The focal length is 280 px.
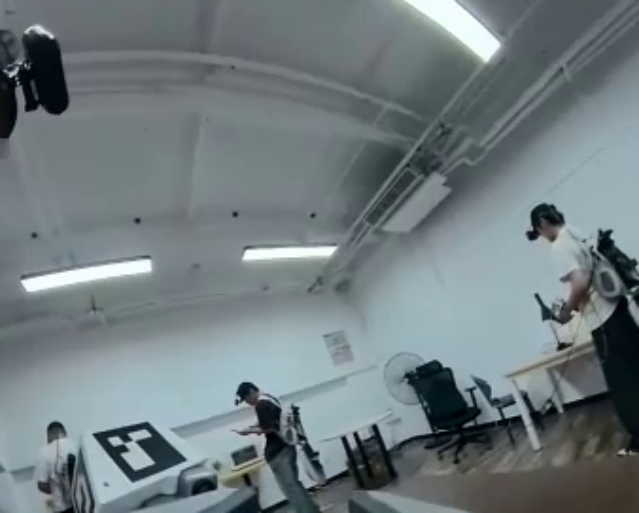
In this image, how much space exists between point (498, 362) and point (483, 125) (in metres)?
2.578

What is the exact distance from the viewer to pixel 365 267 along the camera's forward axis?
4709 mm

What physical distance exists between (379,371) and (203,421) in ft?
9.362

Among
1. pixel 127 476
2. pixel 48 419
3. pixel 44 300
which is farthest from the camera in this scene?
pixel 44 300

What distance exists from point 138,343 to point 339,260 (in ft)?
9.713

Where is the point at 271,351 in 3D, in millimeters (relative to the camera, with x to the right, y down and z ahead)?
(-678, 1301, 3804)

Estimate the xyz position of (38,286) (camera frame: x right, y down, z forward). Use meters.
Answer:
(-2.428, 0.076, 1.893)

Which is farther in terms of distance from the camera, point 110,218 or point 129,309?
point 129,309

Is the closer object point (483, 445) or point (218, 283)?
point (483, 445)

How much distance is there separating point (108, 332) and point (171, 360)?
0.916 m

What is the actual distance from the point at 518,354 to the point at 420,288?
152.4 centimetres

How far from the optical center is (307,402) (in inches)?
141.10

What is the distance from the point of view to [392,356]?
4.014 meters

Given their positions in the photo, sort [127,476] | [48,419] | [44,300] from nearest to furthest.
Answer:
[127,476] < [48,419] < [44,300]

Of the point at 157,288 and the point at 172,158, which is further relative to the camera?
the point at 157,288

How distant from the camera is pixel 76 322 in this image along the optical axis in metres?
2.925

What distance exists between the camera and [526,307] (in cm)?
265.2

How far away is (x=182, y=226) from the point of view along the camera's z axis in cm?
302.7

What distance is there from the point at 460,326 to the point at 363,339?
5.691 feet

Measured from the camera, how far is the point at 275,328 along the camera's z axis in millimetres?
4047

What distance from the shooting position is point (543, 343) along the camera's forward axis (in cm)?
243.7

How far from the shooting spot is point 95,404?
2488 mm

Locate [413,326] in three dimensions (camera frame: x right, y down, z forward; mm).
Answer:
(1343, 943, 3899)
